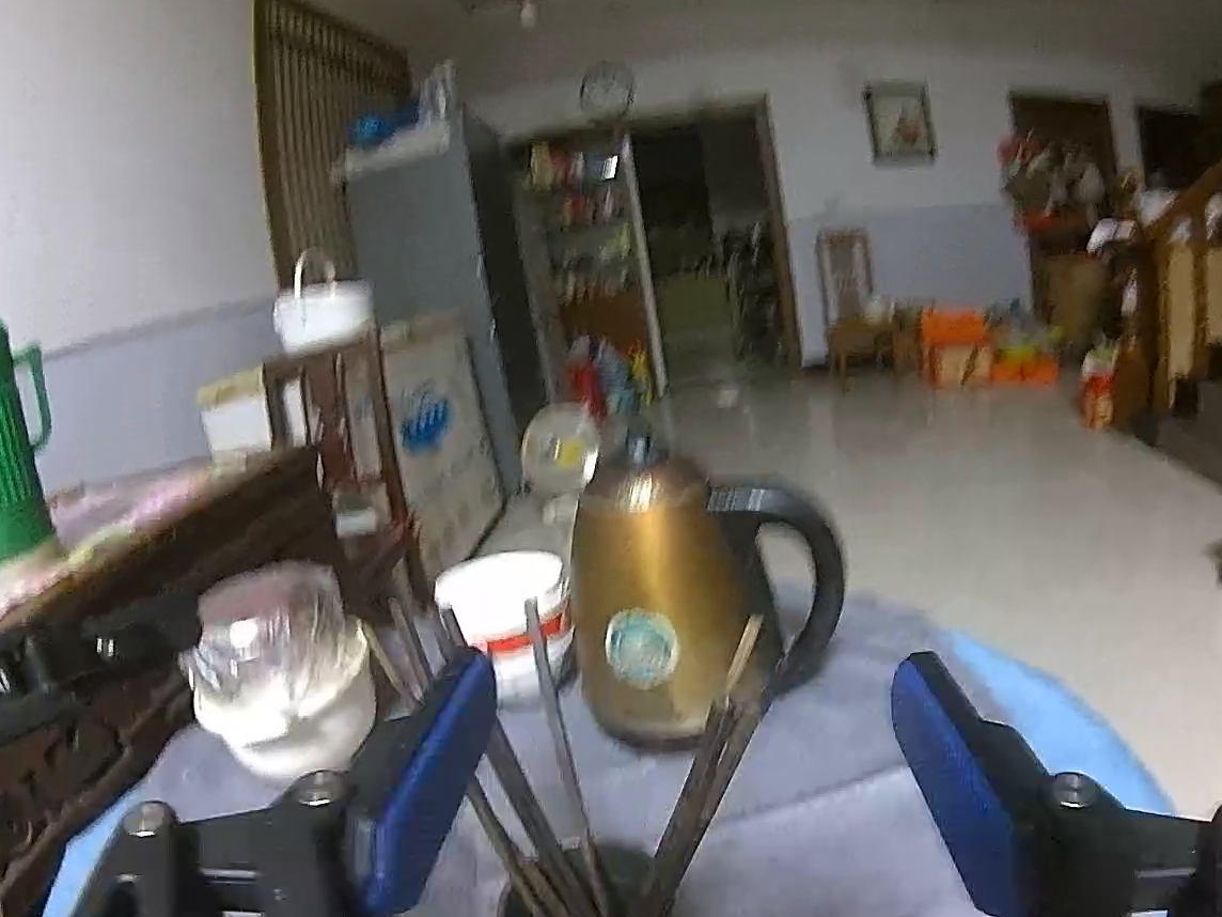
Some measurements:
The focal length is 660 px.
(1) Which has the narrower real-world width, the gold kettle or the round blue-green sticker?
(A) the gold kettle
(B) the round blue-green sticker
Solution: B
(2) In camera terms, the target is the gold kettle near (666, 571): what left/right, up/down and forward/back move should the round blue-green sticker near (642, 648) make to get there?
(A) right by 17 millimeters; up by 55 millimeters; back by 1 millimeter
(B) right by 17 millimeters; down by 55 millimeters; back by 1 millimeter
Solution: A
